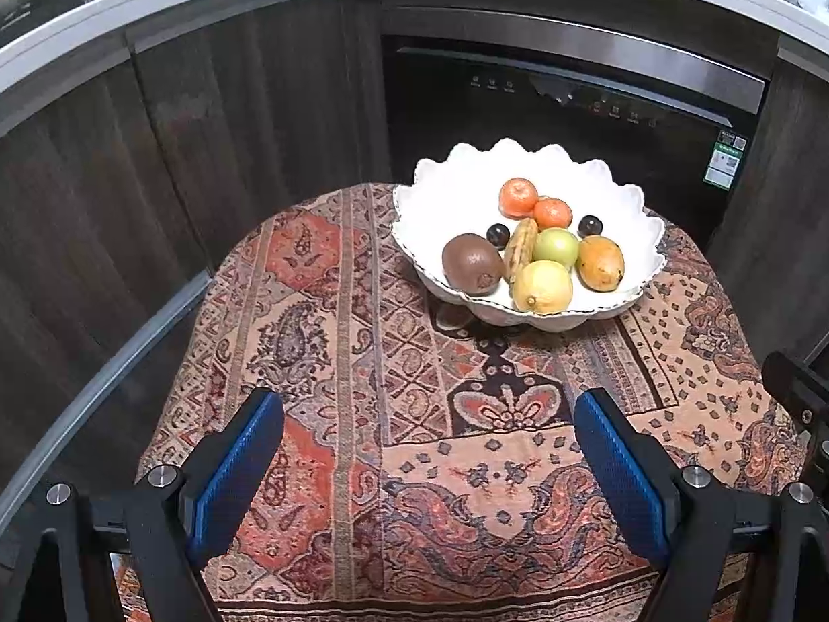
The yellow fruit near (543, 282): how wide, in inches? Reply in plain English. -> Edge to edge, the yellow fruit near (543, 282) spans 2.1 inches.
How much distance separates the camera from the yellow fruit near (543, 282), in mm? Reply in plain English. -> The z-distance from the camera to the yellow fruit near (543, 282) is 344 millimetres.
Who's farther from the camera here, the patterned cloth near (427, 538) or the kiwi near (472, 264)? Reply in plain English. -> Between the kiwi near (472, 264) and the patterned cloth near (427, 538), the one that lies farther from the camera is the kiwi.
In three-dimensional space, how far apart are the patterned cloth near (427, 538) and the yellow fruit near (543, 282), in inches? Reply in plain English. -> The estimated distance from the yellow fruit near (543, 282) to the patterned cloth near (427, 538) is 8.8 inches.
